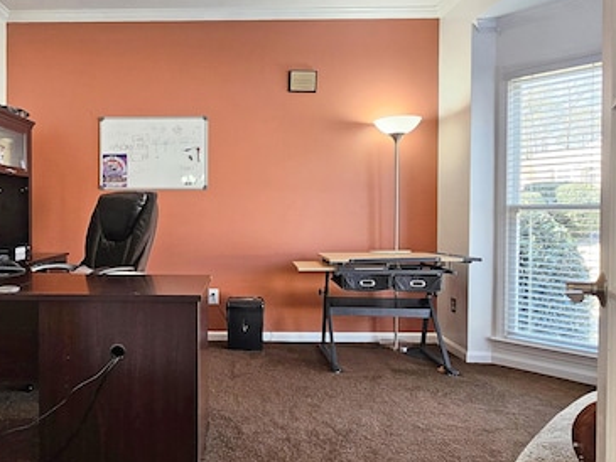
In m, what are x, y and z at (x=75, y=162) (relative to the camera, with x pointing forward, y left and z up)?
(3.03, 1.90, 0.56)

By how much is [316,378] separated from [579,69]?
8.33 ft

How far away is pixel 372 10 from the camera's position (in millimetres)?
3377

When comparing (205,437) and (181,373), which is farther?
(205,437)

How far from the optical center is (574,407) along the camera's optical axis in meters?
1.68

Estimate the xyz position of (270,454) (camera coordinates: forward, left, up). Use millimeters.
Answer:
(1898, 189, -989)

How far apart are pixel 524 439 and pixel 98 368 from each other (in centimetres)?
201

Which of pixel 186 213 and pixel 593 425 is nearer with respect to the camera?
pixel 593 425

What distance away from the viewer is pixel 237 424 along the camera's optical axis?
212 centimetres

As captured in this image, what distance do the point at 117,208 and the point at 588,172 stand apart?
9.62ft

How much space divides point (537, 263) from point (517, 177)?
0.59 meters

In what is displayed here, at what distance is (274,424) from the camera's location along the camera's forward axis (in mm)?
2159

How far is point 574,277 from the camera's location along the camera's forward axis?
3.07 metres

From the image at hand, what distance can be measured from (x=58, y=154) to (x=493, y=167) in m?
3.29

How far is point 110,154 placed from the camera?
3.08m

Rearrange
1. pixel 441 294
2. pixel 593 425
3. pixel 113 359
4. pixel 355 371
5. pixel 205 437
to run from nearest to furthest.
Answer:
pixel 593 425
pixel 113 359
pixel 205 437
pixel 355 371
pixel 441 294

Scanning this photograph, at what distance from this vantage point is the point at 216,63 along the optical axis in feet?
10.5

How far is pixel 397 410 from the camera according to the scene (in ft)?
8.04

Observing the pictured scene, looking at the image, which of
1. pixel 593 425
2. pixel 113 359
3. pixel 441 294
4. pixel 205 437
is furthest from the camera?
pixel 441 294

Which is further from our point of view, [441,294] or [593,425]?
[441,294]

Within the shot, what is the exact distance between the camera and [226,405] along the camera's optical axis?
7.51ft

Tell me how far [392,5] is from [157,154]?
2174 millimetres

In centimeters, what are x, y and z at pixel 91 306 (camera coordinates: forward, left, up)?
(143, 81, -28)
